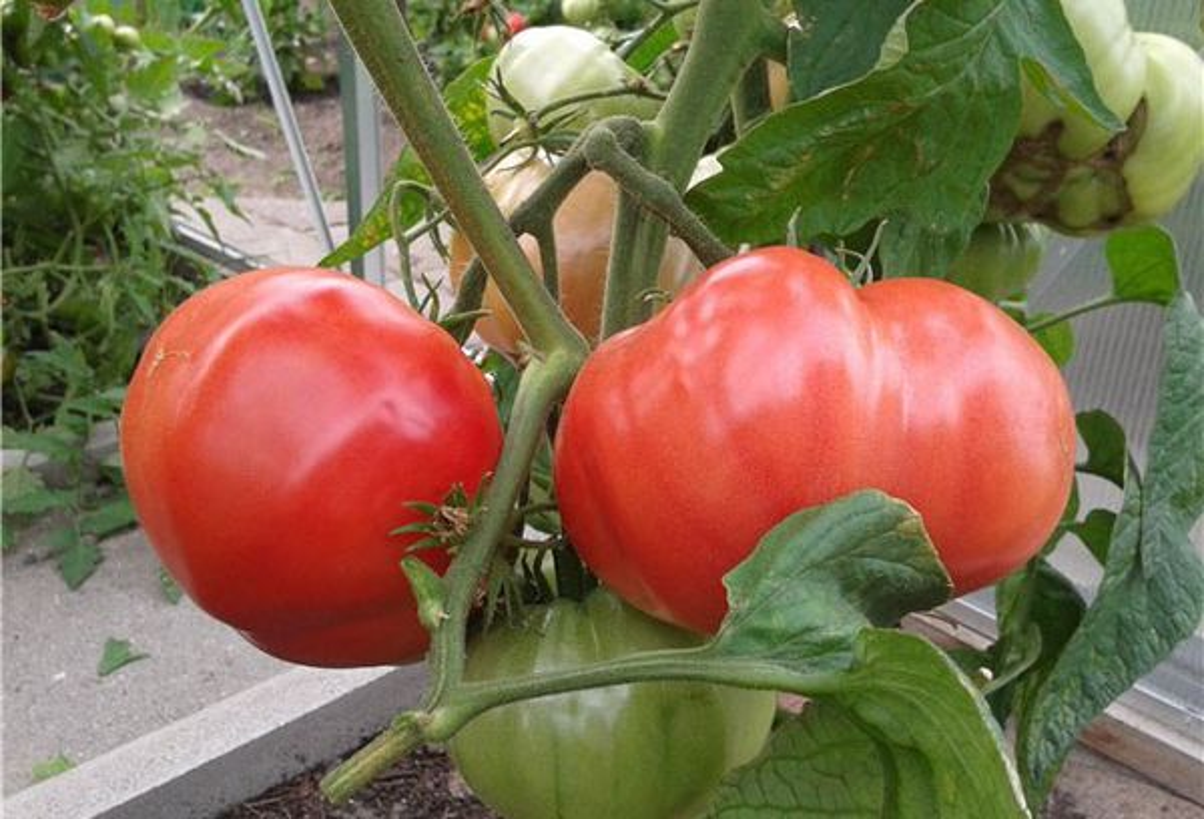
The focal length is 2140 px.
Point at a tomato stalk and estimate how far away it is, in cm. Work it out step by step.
Location: (558, 685)
Edge pixels: (322, 781), (839, 673)
Span in pixels = sqrt((839 - 322)^2 + (781 - 673)^2) = 528 px
Real span: about 11.9 cm
Distance = focal length * real span / span in pixels = 2140 * 11.9 / 528 = 48.2 cm
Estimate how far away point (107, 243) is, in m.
2.225
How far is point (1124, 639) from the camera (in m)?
0.635
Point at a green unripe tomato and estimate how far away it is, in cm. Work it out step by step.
Location: (562, 79)
Edge pixels: (492, 79), (659, 103)
Span in pixels = sqrt((659 - 492)^2 + (103 - 79)^2) = 169 px
Real span: about 5.6 cm
Distance = focal length * real span / span in pixels = 2140 * 5.6 / 169 = 70.9 cm
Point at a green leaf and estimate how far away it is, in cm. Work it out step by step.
Location: (829, 581)
Edge pixels: (713, 641), (926, 534)
Span in pixels = sqrt((926 - 713)^2 + (641 - 534)^2) = 238 px
Real span: about 5.5 cm
Distance = focal length * real span / span in pixels = 2140 * 5.5 / 238 = 49.5 cm
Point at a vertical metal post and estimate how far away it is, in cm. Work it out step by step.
Location: (362, 153)
Edge pixels: (342, 37), (372, 282)
Span in pixels = sqrt((372 - 342)^2 + (282 - 37)^2) = 247 px
Real span: about 18.6 cm
Distance = focal length * real span / span in pixels = 2140 * 18.6 / 247 = 161.1 cm
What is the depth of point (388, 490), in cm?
52.4
